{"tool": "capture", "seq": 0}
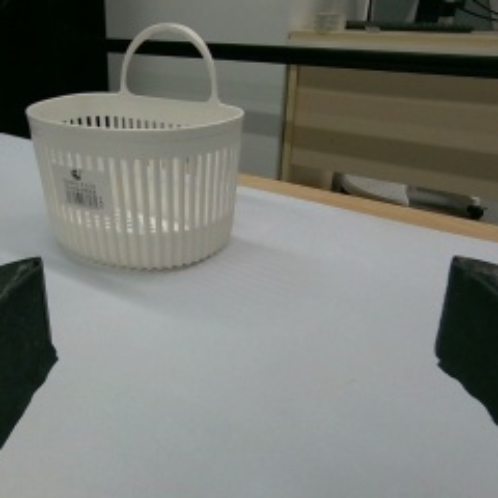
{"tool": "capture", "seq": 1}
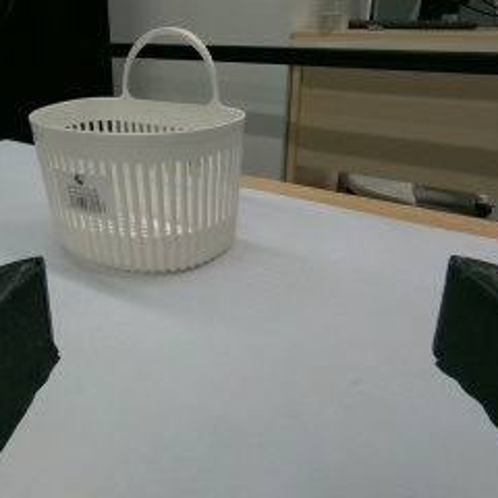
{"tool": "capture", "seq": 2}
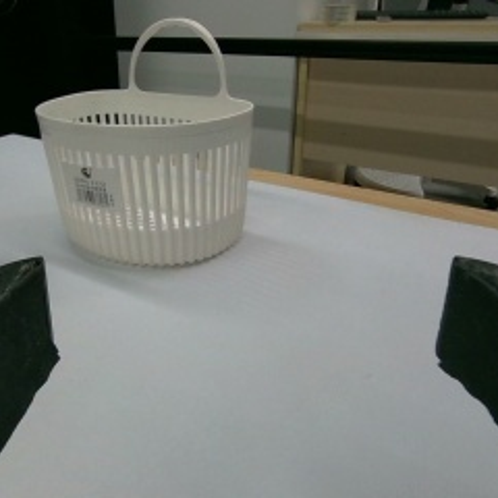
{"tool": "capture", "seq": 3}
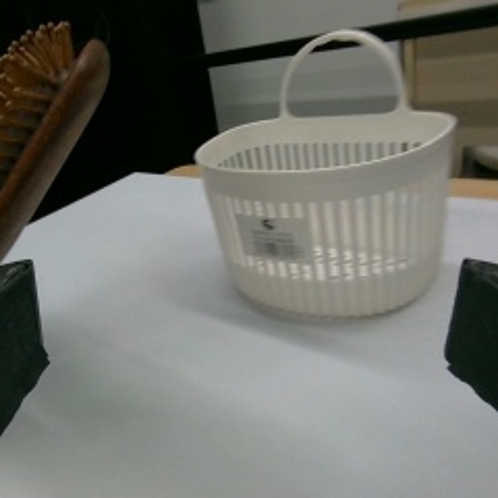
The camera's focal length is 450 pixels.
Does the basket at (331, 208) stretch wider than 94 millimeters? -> Yes
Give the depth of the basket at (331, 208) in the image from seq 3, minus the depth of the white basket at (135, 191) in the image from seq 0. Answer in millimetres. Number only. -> -48
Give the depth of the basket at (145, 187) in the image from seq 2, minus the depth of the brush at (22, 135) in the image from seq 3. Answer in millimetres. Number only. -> 95
